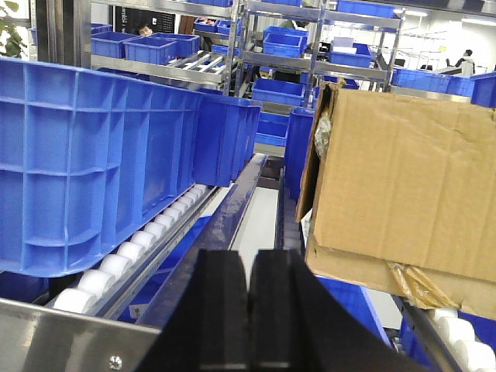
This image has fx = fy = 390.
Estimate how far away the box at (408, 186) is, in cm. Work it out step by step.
True span ≈ 19.0 cm
Edges: (400, 295), (415, 98)
Apparent span = sqrt((415 - 400)^2 + (295 - 98)^2) = 198 px
Distance from the camera = focal length * true span / apparent span = 390 * 19.0 / 198 = 37.4 cm
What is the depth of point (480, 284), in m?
0.363
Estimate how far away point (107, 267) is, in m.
0.360
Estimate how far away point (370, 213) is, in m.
0.373
